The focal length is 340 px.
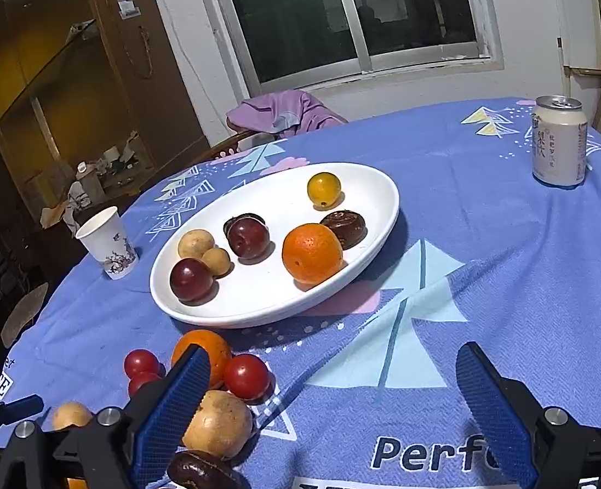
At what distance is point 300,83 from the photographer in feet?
4.748

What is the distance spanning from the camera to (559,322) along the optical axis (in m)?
0.164

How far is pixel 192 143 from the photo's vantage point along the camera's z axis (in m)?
1.445

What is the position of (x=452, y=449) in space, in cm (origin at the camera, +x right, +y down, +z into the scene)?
(7.4, 10.4, 13.5)

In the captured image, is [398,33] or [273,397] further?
[398,33]

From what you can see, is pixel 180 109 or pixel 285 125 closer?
pixel 285 125

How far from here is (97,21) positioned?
880mm

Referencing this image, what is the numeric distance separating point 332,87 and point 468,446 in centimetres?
142.6

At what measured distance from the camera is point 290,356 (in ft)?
0.749

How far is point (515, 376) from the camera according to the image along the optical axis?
151mm

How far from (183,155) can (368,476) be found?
4.696 feet

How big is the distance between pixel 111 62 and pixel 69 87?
72.1 centimetres

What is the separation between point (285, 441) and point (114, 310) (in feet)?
0.942

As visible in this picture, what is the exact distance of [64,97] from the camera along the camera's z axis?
141.9 centimetres

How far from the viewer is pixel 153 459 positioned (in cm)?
6.6

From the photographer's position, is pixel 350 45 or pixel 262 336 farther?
pixel 350 45

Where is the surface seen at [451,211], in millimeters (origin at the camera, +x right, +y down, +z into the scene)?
(146, -33, 306)

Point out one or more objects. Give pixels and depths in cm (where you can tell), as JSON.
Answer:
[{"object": "ribbed-topped drink can", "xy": [559, 142], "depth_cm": 24.8}, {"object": "paper cup", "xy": [108, 243], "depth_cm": 39.7}, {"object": "tall brown glass-fronted cabinet", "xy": [59, 62]}, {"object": "smooth white oval plate", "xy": [360, 194], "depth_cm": 34.9}]
